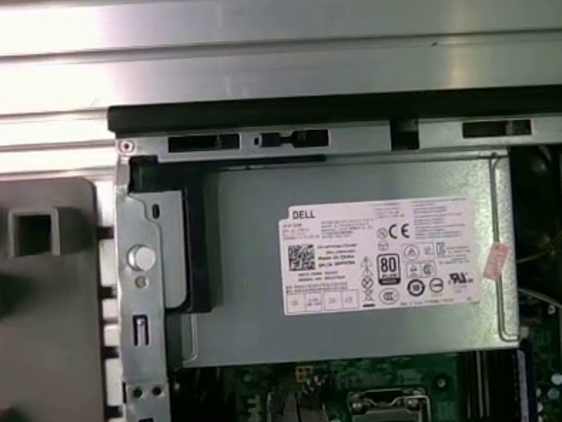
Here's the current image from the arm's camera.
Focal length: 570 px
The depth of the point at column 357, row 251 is 0.222 m.
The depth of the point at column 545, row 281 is 0.374 m.
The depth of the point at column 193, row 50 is 0.376 m.
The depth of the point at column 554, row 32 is 0.388 m.
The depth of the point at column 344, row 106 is 0.210 m.
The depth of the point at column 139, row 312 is 0.205 m.
